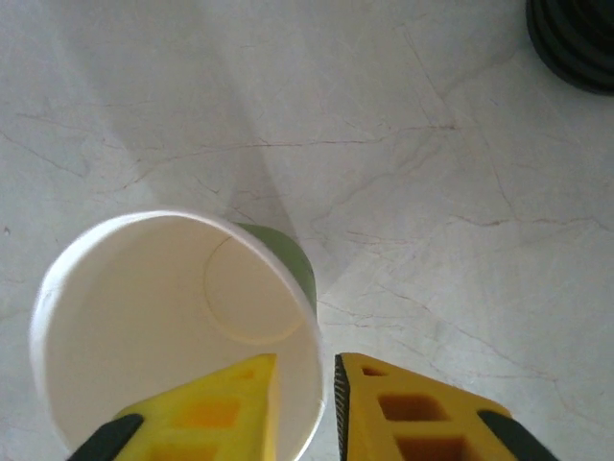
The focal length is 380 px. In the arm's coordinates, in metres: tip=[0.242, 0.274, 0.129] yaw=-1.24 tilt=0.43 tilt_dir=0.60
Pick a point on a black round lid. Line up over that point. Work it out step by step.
Black round lid: at (576, 43)
Spot straight below the gripper: (332, 285)
Gap right in the image ≈ 0.105 m
Gap up in the image ≈ 0.109 m
Image right, in the arm's axes = (cos(yaw), sin(yaw)) = (cos(-1.24), sin(-1.24)) = (0.325, -0.946)
Image up, in the arm's axes = (-sin(yaw), cos(yaw)) = (0.946, 0.325)
Move = gap right * image right + gap up * image up = 0.105 * (0.325, -0.946) + 0.109 * (0.946, 0.325) = (0.137, -0.064) m
New position = tip + move = (0.242, 0.274) + (0.137, -0.064) = (0.379, 0.210) m
Length of the move = sqrt(0.137^2 + (-0.064)^2) = 0.151 m
Lined up already (within 0.02 m)? 0.151 >= 0.02, so no
